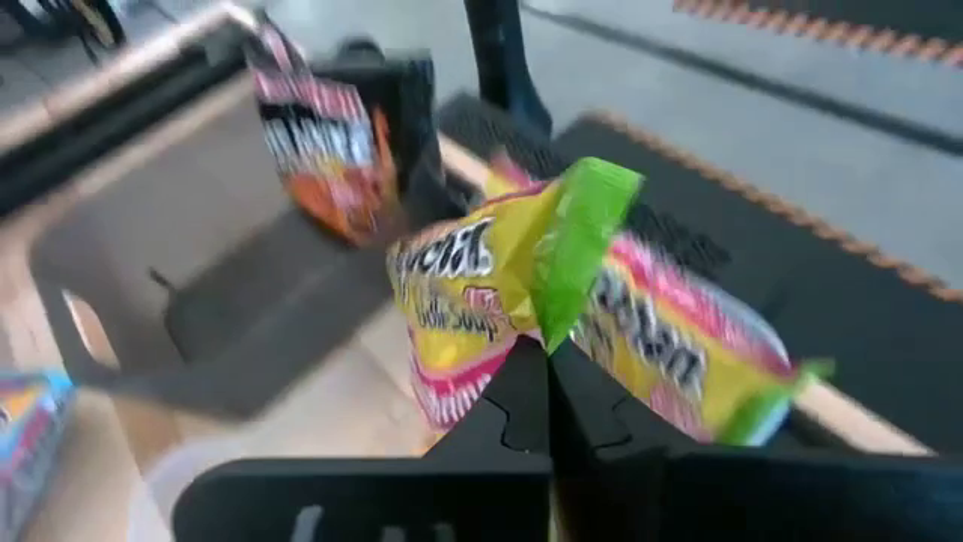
With respect to the image's vertical axis, is the noodle packet at (492, 271) displaced down or up from the Beef packet at (346, 103)?
down
if the gripper shifts left, is it moving away from the Beef packet at (346, 103)? Write 1 for yes and 0 for no.
0
How does the Beef packet at (346, 103) compare with the noodle packet at (492, 271) in distance from the camera? Answer closer or farther.
farther
What horizontal direction, left or right, takes the noodle packet at (492, 271) to the Beef packet at (346, 103) in this picture?
left
